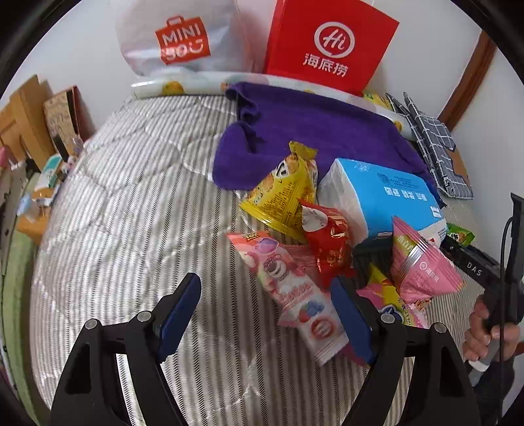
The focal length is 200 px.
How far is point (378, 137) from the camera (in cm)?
34.2
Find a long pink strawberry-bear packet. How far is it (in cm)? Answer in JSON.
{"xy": [288, 288], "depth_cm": 11.7}
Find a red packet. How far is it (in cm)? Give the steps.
Pixel: (329, 246)
Edges: (308, 246), (349, 233)
Apparent size = √((349 − 308)² + (246 − 233)²) = 43 px
True size ≈ 3.3 cm
Distance = focal length × true size ÷ apparent size = 200 × 3.3 ÷ 43 = 15.3 cm
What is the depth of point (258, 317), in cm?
14.6
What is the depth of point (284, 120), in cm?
29.1
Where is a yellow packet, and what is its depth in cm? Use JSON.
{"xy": [283, 193], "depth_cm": 15.5}
